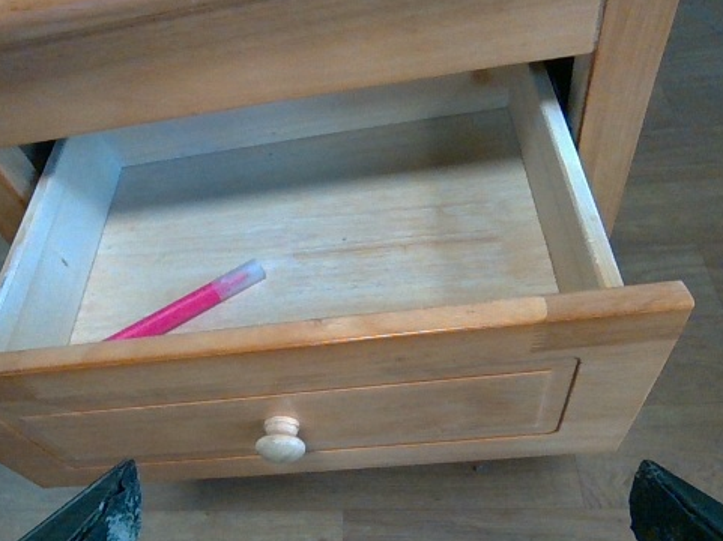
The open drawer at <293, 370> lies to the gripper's left.
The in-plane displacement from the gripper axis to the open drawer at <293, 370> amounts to 2.2cm left and 7.6cm down.
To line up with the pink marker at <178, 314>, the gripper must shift left.
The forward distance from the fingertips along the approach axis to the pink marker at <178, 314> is 28.4cm.
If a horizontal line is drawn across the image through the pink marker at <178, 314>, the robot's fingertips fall below it.
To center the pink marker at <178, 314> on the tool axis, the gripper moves 10.8cm left and 11.8cm down.
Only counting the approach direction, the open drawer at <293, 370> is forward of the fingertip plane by 15.0cm.
